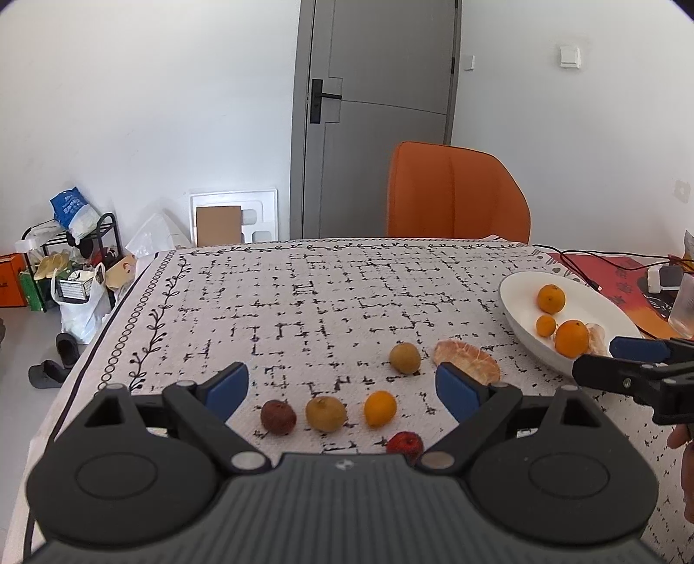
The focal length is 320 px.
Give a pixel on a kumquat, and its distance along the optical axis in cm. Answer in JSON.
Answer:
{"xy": [381, 408], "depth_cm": 21.4}

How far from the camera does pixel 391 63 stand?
1.37 metres

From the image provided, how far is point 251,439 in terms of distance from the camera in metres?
0.20

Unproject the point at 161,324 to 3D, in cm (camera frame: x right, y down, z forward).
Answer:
(-19.1, 3.7, 29.6)

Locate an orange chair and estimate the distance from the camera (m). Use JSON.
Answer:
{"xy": [456, 195], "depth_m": 0.830}

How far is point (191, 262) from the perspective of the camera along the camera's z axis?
1.371ft

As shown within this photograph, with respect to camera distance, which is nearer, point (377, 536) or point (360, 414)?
point (377, 536)

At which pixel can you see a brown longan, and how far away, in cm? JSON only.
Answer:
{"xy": [404, 357], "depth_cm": 26.1}

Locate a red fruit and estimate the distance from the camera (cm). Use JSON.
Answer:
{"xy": [404, 444], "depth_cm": 18.7}

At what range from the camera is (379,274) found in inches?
16.23

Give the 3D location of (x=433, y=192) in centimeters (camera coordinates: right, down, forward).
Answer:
(22.6, -24.7, 77.6)

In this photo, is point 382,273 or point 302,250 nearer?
point 382,273

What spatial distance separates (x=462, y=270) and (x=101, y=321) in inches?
62.31

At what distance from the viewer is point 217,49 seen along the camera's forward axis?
115.8cm

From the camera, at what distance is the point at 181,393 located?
0.274 ft

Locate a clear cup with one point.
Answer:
(685, 308)

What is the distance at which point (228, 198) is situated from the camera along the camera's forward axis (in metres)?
1.54

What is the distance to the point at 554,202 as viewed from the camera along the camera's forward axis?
3.284 feet

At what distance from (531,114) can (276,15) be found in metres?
1.27

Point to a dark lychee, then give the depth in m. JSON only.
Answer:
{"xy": [278, 418], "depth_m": 0.199}

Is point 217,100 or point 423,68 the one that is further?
point 423,68

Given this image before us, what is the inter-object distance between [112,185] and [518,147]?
2.01 m

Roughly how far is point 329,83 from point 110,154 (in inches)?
47.72
